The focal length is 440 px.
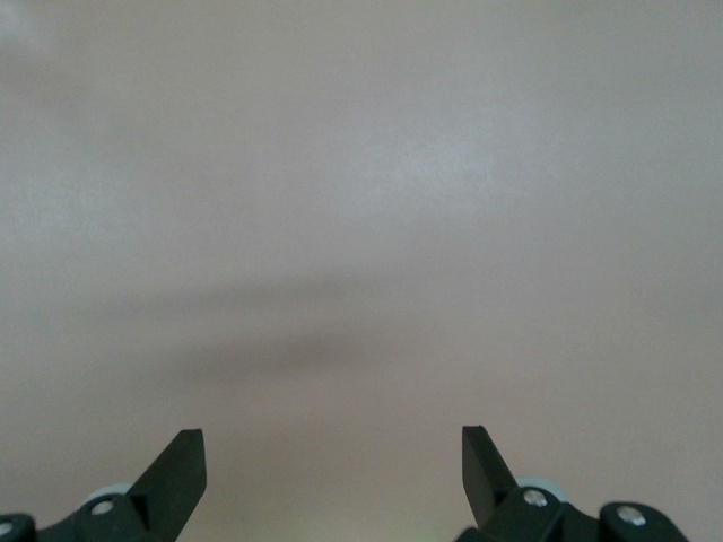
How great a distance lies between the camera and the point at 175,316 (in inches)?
25.24

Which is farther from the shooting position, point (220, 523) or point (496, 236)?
point (220, 523)

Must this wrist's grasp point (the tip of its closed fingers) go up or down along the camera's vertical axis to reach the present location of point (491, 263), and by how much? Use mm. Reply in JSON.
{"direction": "up", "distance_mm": 73}

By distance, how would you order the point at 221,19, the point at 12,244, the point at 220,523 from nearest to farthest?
the point at 221,19 → the point at 12,244 → the point at 220,523

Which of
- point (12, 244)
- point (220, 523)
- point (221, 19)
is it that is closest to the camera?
point (221, 19)

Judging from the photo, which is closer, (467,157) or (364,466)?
(467,157)

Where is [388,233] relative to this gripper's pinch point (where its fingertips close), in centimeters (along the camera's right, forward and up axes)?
(4.5, 45.9, 11.6)

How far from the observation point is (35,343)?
0.646 meters

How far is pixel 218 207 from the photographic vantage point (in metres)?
0.619

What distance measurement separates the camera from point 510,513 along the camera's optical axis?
0.327ft

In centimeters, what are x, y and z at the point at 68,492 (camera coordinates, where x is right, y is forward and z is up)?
(-46.4, 67.9, -34.5)

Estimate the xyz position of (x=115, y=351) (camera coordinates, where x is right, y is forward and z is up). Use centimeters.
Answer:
(-37.1, 64.8, -11.8)

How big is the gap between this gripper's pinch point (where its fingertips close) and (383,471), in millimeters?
569

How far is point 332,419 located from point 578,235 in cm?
45.2

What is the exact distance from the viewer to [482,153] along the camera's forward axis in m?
0.607

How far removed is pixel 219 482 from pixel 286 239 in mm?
395

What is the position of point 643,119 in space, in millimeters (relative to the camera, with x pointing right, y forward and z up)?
(386, 599, 213)

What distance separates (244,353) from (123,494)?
0.548 meters

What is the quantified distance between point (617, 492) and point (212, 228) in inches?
29.10

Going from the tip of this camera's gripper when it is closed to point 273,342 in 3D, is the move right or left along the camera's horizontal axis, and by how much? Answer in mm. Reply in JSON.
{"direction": "left", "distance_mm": 123}

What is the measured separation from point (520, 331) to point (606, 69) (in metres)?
0.381

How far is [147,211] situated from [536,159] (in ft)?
1.817

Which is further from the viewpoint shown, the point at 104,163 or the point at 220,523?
the point at 220,523

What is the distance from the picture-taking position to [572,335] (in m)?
0.643

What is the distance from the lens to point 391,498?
2.235 ft

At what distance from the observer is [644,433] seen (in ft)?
2.180

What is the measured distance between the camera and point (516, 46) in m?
0.588
